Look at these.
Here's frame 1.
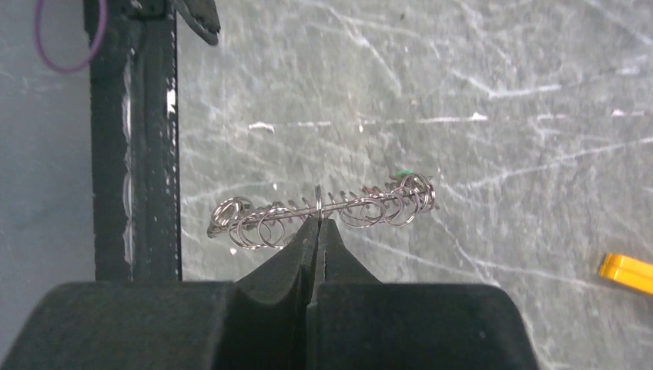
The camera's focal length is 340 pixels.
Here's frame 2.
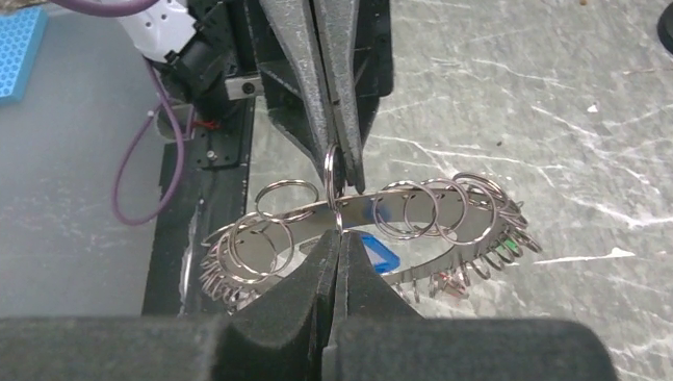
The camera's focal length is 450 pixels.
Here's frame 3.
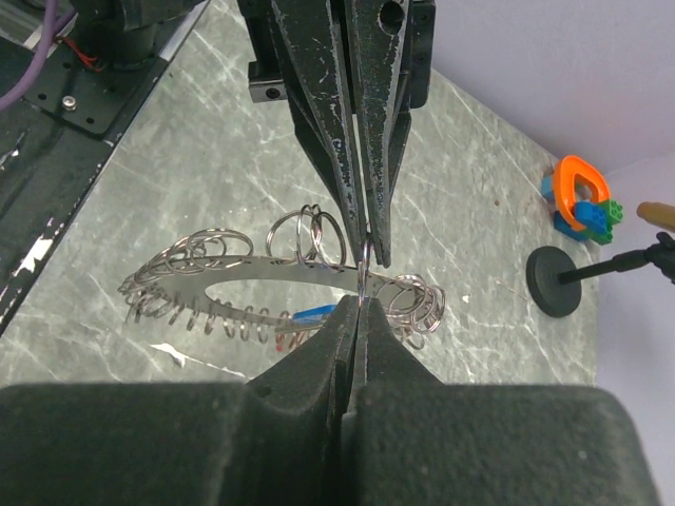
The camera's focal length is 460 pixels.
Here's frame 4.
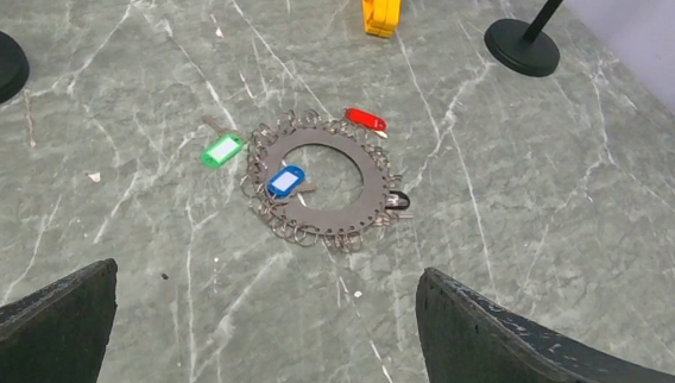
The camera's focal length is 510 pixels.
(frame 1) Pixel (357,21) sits 0.467 m from the camera.
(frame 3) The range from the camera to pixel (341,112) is 0.151 m.
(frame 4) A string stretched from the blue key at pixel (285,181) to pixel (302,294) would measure 0.118 m.
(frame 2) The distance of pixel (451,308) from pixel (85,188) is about 0.522 m.
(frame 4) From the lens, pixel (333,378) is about 0.405 m away.
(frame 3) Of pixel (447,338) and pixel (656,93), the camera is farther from pixel (656,93).
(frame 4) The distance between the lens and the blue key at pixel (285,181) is 0.502 m.
